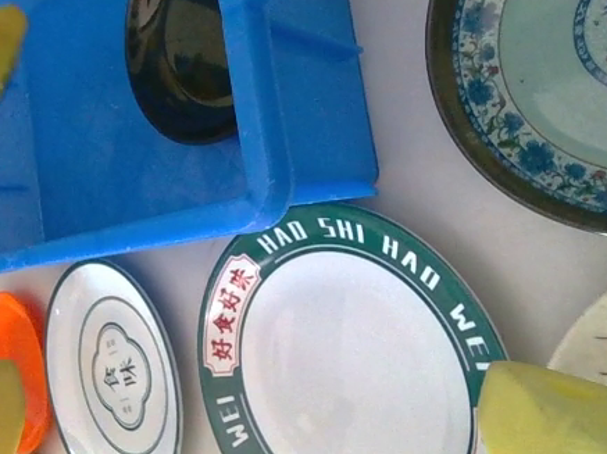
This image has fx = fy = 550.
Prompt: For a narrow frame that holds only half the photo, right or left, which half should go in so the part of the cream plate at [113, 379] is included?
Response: Left.

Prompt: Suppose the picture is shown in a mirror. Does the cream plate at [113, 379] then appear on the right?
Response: Yes.

